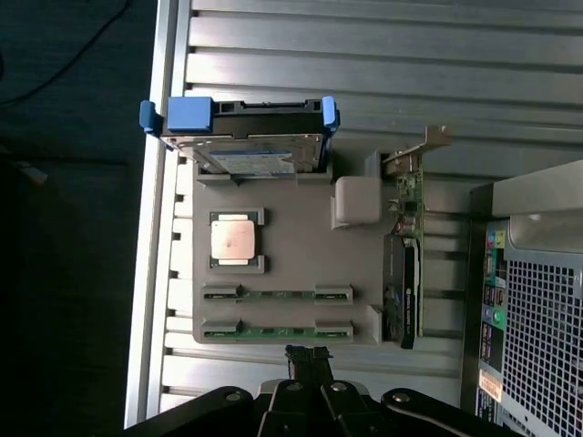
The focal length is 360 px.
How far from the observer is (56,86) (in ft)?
4.294

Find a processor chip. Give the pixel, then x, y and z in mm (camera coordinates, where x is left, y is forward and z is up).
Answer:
(233, 239), at (56, 352, -17)

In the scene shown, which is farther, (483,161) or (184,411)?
(483,161)

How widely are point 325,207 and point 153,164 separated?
18.7cm

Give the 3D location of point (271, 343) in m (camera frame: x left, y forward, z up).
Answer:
(0.020, 0.353, -0.119)

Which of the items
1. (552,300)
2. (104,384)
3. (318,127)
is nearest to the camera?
(318,127)

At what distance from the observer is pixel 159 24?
0.385 m

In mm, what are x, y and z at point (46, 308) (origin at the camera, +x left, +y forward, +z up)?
(866, 1260, -304)

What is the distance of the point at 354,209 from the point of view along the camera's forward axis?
0.736 ft

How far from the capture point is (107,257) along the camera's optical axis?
4.118 feet

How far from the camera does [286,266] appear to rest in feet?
1.186

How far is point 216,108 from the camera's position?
219mm

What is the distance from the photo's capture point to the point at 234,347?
0.367 m

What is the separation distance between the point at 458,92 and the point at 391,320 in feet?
0.795

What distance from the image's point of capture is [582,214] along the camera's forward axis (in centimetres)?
24.1

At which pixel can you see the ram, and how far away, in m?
(278, 330), 0.352 m

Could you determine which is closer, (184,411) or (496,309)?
(184,411)

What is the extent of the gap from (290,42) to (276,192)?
0.163m

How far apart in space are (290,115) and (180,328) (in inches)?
10.21
